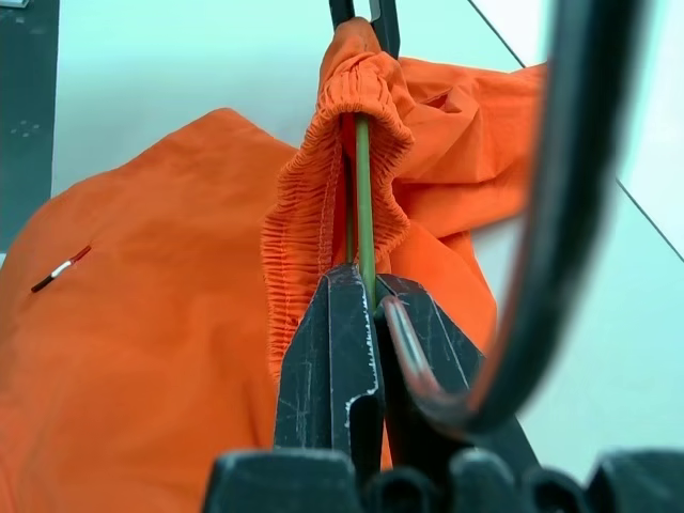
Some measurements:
viewer distance to the surface at (460, 273): 24.1 centimetres
range the surface at (460, 159) to the surface at (460, 273): 6.7 centimetres
camera range to the surface at (441, 350): 6.9 centimetres
viewer distance to the surface at (647, 297): 26.5 centimetres
depth to the surface at (176, 372): 20.9 centimetres
the surface at (187, 341) to the surface at (441, 350) dist: 18.2 centimetres
the surface at (187, 341) observed depth: 22.1 centimetres
the surface at (586, 296) distance to camera: 23.9 centimetres
